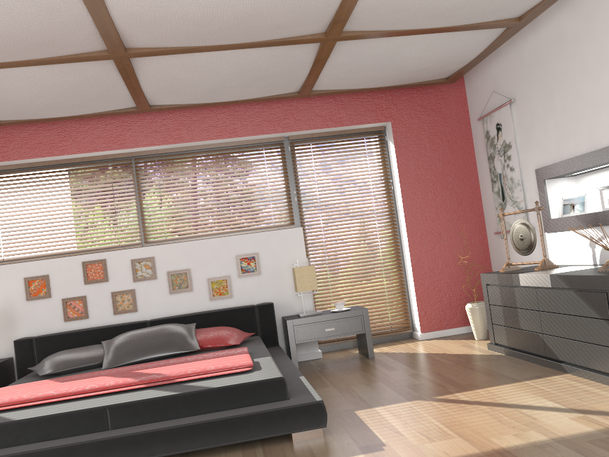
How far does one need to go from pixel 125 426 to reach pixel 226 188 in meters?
3.11

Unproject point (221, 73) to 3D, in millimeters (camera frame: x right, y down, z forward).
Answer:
(-606, -1129, 4533)

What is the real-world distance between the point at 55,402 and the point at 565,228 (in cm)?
366

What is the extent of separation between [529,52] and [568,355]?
241 cm

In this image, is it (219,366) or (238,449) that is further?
(219,366)

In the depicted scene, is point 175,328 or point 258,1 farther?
point 175,328

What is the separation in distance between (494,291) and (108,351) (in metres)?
2.96

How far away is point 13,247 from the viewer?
18.3 feet

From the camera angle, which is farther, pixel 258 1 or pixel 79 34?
pixel 79 34

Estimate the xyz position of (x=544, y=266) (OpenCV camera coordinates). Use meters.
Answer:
(1.71, 0.27, 4.41)

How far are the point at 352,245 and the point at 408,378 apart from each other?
1.96m

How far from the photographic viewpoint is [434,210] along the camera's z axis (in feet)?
19.6

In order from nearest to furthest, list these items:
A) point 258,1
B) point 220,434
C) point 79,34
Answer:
point 220,434
point 258,1
point 79,34

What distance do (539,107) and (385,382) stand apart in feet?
7.95

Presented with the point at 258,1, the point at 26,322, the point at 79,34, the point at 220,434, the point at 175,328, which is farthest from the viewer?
the point at 26,322

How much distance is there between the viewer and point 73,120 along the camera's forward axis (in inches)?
219

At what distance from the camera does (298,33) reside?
407 cm

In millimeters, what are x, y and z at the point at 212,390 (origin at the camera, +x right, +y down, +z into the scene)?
(-477, 844, 3237)

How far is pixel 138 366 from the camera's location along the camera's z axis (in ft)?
13.7

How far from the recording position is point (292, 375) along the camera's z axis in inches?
156

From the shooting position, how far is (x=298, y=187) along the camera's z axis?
19.8ft

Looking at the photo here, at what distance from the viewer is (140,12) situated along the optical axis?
3378 mm

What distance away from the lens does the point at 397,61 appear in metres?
4.79
